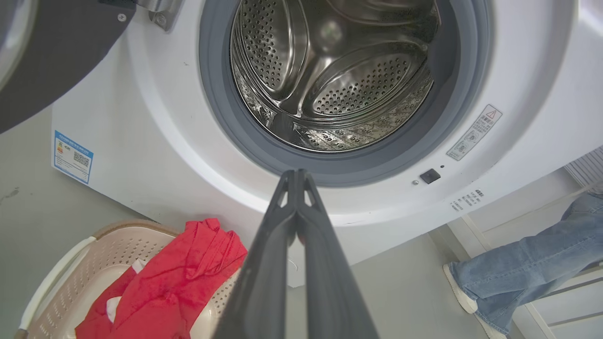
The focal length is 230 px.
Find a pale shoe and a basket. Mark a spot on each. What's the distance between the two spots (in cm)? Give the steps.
Pale shoe: pixel (468, 302), depth ≈ 126.4 cm
Basket: pixel (128, 240), depth ≈ 37.9 cm
Gap across the image ≈ 140.2 cm
Depth gap = 126.4 − 37.9 = 88.5 cm
Total distance = √(gap across the image² + depth gap²) = √(140.2² + 88.5²) = 165.8 cm
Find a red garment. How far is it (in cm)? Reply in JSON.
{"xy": [168, 292], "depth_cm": 37.6}
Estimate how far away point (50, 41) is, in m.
0.180
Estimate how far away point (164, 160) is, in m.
0.371
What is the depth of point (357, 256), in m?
0.479
